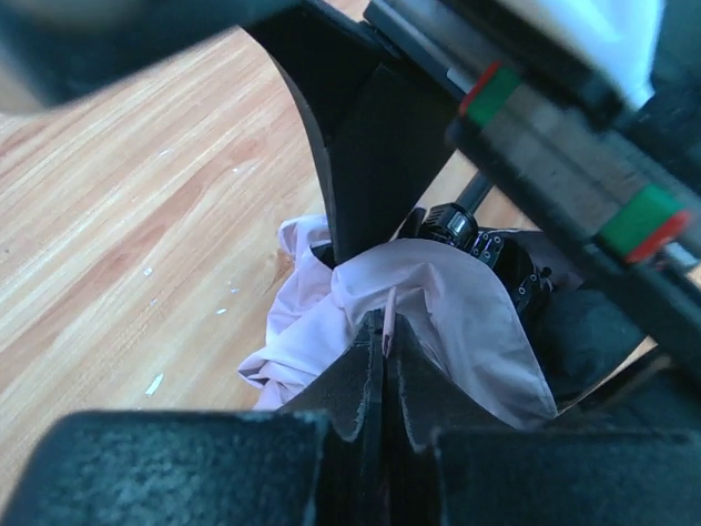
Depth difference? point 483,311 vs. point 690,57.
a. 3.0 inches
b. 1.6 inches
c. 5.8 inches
a.
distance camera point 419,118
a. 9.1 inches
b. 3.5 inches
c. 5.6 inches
c.
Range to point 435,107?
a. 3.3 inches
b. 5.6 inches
b.
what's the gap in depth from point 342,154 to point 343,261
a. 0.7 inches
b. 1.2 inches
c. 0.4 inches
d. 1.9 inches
b.
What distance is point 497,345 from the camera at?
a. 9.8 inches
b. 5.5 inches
b.
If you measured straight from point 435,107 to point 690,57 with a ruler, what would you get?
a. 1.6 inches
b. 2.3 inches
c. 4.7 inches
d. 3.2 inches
d.
